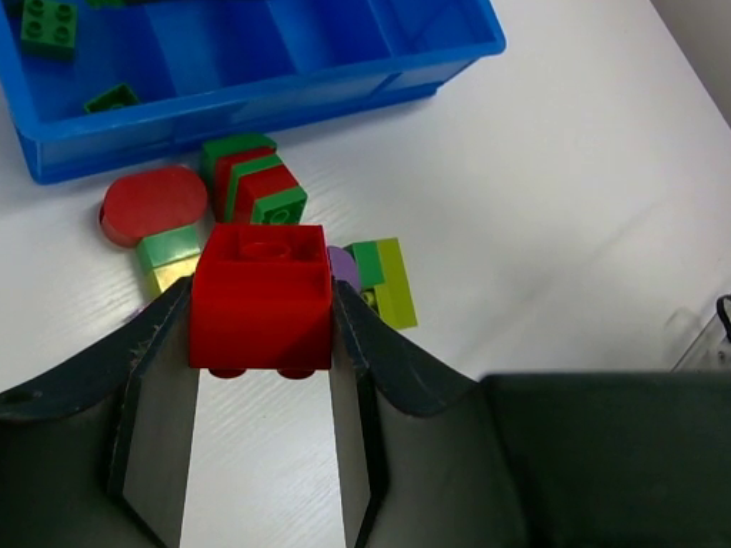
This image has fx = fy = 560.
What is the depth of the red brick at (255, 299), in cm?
12.1
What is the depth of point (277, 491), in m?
0.348
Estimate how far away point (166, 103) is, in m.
0.297
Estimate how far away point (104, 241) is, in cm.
34.7
